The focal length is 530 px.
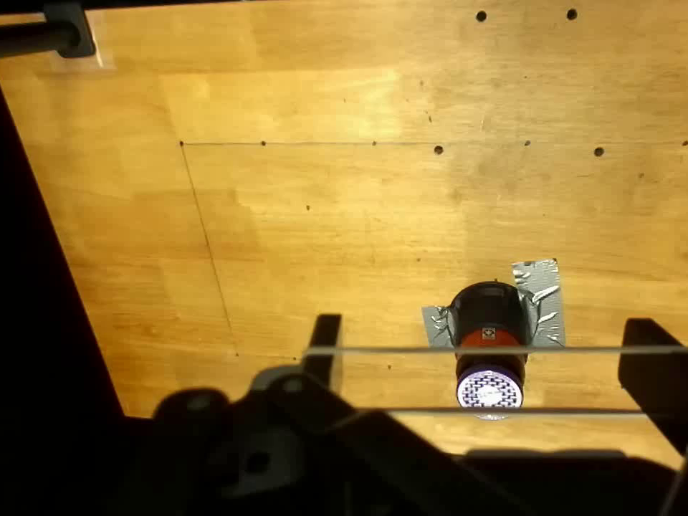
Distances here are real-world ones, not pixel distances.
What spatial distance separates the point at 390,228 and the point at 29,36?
0.42 m

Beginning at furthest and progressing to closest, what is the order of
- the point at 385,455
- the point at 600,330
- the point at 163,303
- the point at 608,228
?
the point at 163,303, the point at 600,330, the point at 608,228, the point at 385,455

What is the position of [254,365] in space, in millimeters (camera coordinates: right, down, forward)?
(-131, 159, 786)

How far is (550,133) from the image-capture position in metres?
0.51

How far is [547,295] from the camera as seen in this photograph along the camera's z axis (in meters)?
0.59

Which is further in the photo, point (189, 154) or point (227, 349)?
point (227, 349)

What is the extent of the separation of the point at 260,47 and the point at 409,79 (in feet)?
0.52

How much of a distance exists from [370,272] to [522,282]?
0.18m

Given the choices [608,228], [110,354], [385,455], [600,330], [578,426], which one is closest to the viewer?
[385,455]

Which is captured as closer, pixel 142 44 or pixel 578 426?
pixel 142 44

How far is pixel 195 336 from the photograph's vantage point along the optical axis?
78.6cm

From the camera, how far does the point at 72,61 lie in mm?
618

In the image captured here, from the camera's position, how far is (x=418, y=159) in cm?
55.9

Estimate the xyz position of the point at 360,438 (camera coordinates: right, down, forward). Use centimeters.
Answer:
(0.3, 3.1, 9.0)

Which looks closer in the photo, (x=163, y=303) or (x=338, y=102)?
(x=338, y=102)

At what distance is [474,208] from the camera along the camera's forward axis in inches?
22.36

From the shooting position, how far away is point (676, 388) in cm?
12.4

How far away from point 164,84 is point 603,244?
0.51 m

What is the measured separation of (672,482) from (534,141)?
487mm

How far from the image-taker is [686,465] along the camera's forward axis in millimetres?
81

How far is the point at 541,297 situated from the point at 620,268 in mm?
91

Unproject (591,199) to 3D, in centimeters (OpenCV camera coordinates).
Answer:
(25.7, -6.1, 52.8)

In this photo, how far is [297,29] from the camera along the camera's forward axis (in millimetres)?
529
